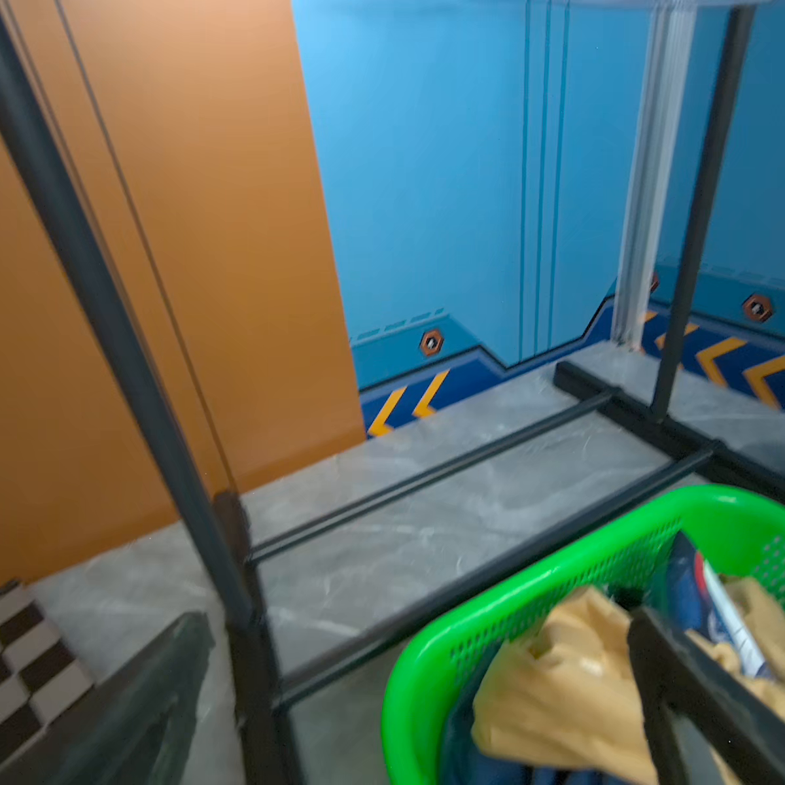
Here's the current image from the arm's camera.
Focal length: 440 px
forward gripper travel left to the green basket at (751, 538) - 9 inches
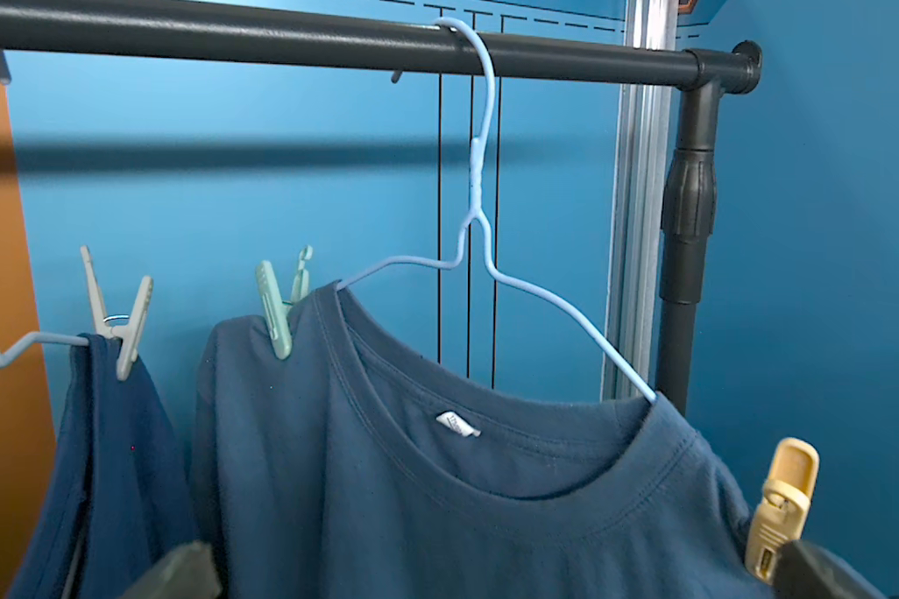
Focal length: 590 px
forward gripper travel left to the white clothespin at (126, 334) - 9 inches
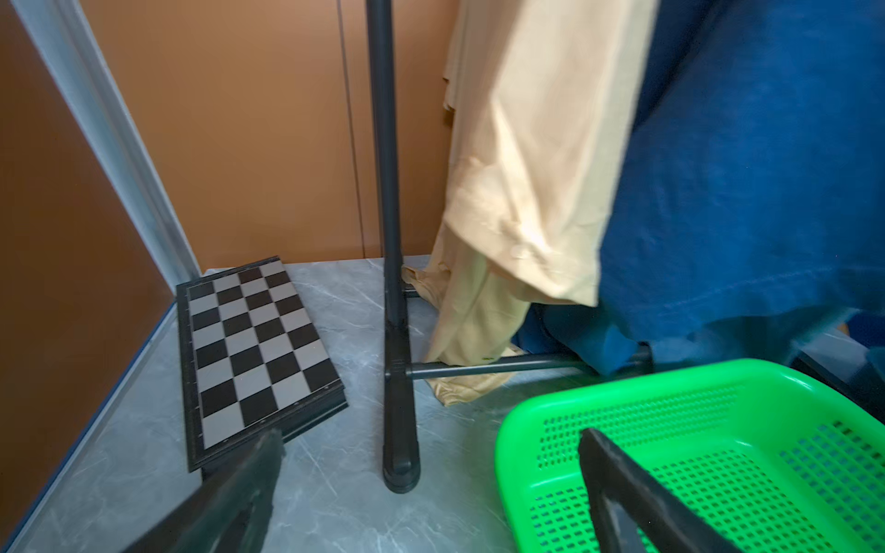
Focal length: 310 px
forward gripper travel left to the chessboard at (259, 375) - 9 inches
